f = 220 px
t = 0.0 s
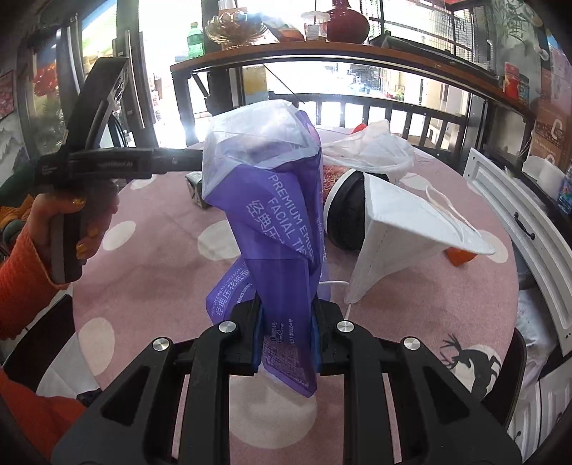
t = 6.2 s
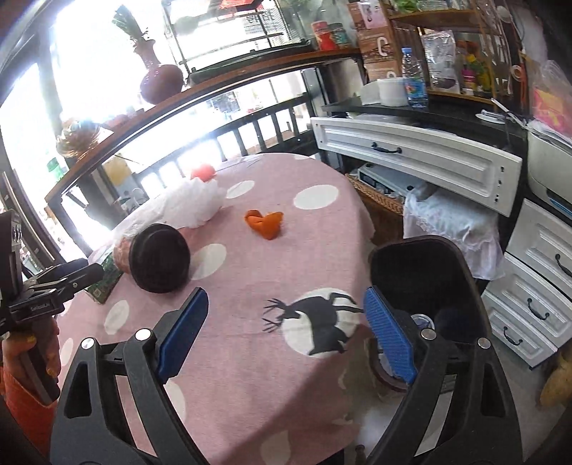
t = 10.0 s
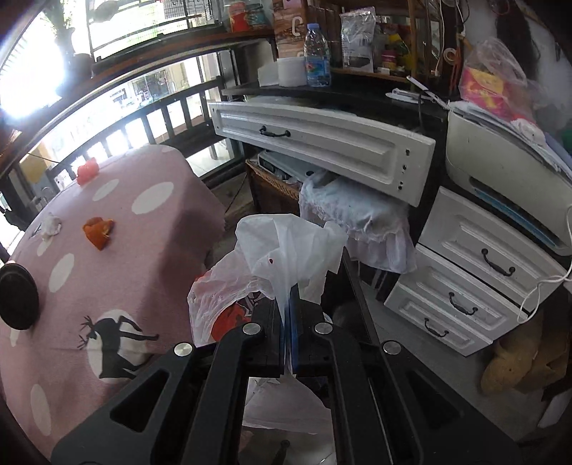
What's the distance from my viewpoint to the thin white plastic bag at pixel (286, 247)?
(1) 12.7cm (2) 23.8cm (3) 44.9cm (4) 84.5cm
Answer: (1)
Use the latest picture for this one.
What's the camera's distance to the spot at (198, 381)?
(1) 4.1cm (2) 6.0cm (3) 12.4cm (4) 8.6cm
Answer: (2)
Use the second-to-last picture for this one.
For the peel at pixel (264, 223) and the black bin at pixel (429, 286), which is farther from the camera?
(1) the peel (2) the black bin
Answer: (2)
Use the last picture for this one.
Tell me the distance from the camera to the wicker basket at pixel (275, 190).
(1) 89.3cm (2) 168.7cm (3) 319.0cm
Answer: (1)
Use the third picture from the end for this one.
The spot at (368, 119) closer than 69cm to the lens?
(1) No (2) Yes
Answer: (1)
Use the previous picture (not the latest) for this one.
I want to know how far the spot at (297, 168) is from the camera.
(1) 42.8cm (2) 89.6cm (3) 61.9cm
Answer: (1)
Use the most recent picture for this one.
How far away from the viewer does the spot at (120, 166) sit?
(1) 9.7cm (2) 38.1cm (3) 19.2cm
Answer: (2)
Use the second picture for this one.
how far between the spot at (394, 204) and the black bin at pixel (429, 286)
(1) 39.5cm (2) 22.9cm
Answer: (1)
